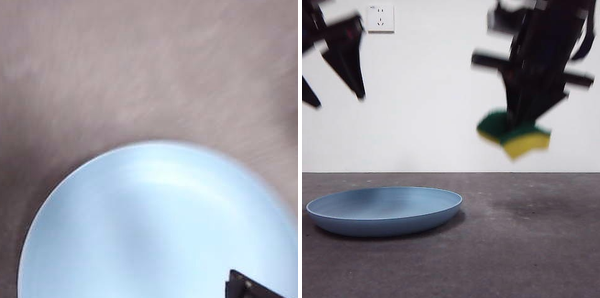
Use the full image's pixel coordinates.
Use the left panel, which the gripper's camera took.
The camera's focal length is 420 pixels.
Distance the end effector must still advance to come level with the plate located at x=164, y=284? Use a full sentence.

Only counting the approach direction, the plate located at x=164, y=284 is forward of the fingertip plane by 133 millimetres.

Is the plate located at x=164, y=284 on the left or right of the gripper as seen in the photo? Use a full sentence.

With the gripper as reference, the plate located at x=164, y=284 sits to the right.

